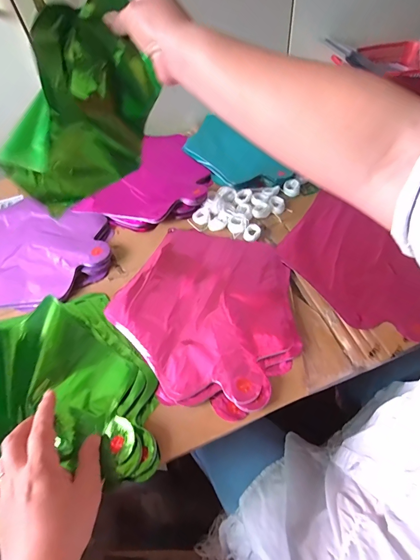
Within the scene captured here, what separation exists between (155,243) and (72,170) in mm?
150

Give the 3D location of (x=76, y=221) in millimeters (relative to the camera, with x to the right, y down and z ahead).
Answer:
(-211, -93, 522)

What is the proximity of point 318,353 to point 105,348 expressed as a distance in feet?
0.868

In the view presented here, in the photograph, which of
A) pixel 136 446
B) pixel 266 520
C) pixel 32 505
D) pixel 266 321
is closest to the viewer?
pixel 32 505

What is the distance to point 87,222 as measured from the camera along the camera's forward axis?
1.704ft

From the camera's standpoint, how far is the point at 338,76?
22.9 cm

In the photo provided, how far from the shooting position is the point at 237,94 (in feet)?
0.927

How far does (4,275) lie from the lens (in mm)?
485

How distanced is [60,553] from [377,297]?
424 mm

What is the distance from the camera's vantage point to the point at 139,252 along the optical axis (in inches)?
19.46

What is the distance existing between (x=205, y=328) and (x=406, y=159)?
0.273 meters

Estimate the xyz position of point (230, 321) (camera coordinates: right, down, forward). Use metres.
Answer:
(0.027, 0.052, 0.397)

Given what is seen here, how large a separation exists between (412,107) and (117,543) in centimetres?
110.5

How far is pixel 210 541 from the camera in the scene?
653 mm

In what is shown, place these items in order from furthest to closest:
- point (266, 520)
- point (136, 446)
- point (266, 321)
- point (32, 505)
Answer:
point (266, 520), point (266, 321), point (136, 446), point (32, 505)

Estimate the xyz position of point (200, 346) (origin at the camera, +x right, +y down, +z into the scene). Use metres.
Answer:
(-0.010, 0.081, 0.388)

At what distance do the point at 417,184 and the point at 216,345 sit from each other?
262 mm

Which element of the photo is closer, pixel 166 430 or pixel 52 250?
pixel 166 430

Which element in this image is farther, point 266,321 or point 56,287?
point 56,287

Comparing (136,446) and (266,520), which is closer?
(136,446)

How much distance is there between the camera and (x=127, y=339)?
409mm

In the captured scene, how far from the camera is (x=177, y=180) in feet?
1.865

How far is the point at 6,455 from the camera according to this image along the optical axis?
11.79 inches
